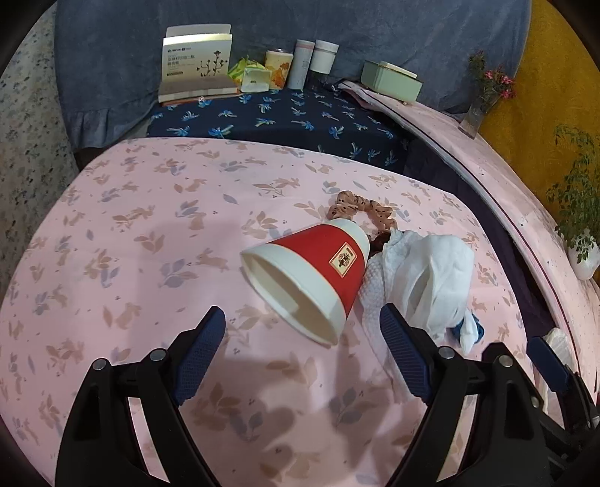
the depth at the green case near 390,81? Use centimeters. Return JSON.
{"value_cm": 58.3}
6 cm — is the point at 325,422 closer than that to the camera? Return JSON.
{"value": false}
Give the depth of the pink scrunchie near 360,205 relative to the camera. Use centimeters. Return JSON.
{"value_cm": 24.6}
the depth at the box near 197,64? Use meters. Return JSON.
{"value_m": 0.473}
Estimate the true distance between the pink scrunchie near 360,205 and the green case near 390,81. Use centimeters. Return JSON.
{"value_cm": 64.3}
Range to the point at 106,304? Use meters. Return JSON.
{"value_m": 0.132}
